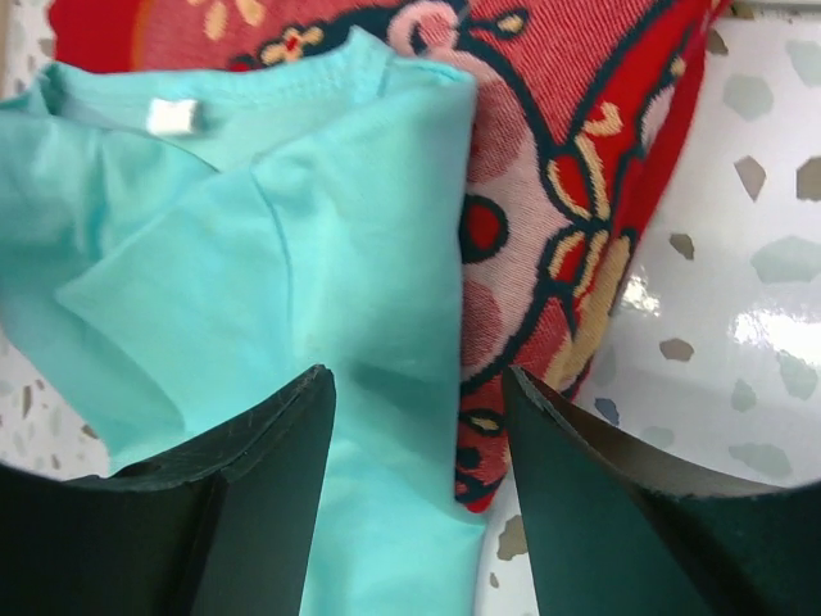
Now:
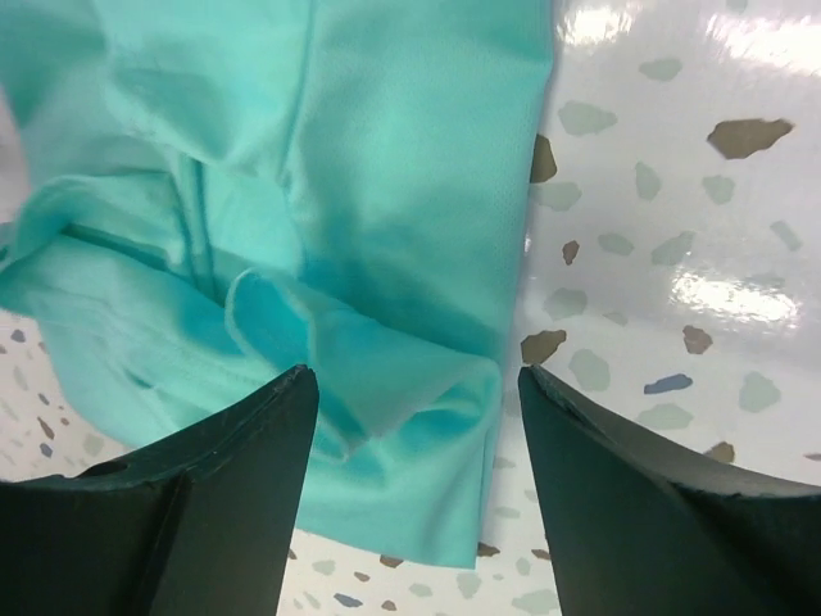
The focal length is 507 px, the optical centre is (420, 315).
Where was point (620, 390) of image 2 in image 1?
out of view
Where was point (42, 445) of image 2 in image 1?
out of view
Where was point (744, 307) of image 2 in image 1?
out of view
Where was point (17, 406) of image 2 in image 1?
out of view
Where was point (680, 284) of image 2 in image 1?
out of view
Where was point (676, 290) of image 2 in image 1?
out of view
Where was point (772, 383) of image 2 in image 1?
out of view
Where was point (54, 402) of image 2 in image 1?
out of view
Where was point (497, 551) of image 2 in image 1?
out of view
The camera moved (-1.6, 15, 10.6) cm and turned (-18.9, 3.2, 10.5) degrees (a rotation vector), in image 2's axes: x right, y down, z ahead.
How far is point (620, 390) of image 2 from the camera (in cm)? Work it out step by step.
Same point in image 1: out of view, so can't triangulate
Depth ≈ 18.6 cm
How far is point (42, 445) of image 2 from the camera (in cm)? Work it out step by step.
Same point in image 1: out of view, so can't triangulate
Depth ≈ 37.2 cm
